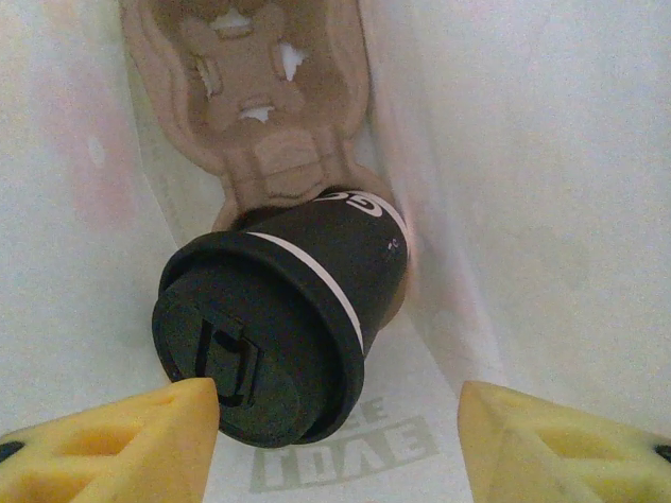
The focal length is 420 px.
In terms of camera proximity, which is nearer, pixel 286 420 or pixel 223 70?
pixel 286 420

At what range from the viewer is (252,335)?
0.430 ft

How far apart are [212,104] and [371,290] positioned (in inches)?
4.66

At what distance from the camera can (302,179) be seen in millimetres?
211

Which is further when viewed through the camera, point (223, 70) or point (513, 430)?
point (223, 70)

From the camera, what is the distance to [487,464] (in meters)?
0.08

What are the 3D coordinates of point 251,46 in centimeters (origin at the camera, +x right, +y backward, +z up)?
(-4.0, -19.7, 9.8)

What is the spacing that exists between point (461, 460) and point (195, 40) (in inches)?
8.16

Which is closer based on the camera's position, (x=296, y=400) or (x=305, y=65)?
(x=296, y=400)

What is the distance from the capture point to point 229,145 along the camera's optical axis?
204 mm

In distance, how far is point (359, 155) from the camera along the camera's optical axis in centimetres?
21.9

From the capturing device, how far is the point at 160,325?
148mm

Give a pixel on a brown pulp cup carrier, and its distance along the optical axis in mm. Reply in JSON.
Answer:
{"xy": [261, 102], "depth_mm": 209}

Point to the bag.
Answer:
[506,154]

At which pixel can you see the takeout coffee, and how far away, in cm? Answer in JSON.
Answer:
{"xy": [278, 331], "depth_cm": 13.1}

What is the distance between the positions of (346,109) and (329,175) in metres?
0.04

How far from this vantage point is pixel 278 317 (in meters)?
0.13

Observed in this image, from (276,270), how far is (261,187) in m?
0.09

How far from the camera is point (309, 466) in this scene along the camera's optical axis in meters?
0.17

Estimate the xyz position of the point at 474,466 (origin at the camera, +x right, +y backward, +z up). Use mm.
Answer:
(29, -87, -45)
